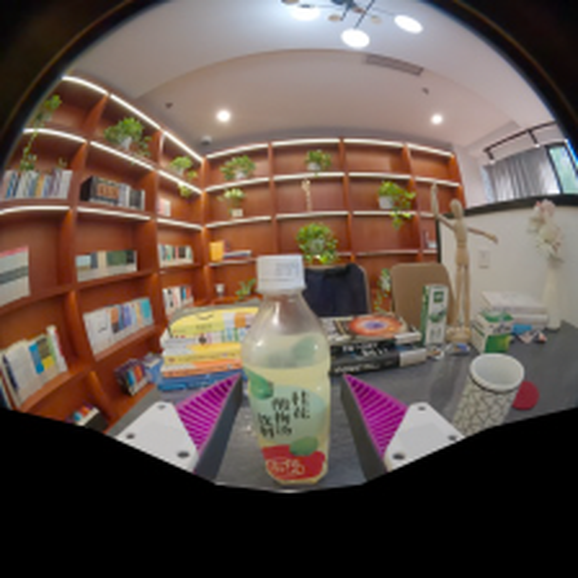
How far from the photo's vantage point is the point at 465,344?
1.246 feet

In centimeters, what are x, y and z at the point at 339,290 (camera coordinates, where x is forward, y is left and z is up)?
(102.7, -22.6, -1.2)

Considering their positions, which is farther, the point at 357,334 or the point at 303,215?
the point at 303,215

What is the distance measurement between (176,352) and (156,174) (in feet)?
6.036

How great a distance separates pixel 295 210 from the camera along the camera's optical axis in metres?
2.399

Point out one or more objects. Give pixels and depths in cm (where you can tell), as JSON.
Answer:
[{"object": "clear plastic bottle", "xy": [285, 388]}, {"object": "potted plant", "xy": [318, 246], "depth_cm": 223.7}, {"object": "paper cup", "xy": [483, 393]}, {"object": "grey table", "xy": [548, 372]}]

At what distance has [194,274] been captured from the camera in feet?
8.324

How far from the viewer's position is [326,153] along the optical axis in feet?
7.408

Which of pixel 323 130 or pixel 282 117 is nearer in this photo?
pixel 282 117

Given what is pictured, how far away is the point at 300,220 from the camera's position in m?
2.416

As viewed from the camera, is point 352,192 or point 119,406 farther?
point 352,192

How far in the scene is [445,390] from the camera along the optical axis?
260mm

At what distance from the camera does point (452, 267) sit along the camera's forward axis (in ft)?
3.605

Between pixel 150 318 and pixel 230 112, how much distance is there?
6.892ft

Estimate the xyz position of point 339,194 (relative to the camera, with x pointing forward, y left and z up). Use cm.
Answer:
(231.9, -54.3, 103.2)

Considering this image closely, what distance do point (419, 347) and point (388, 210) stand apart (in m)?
2.123

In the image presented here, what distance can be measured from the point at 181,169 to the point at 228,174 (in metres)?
0.579

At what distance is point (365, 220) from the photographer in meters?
2.318
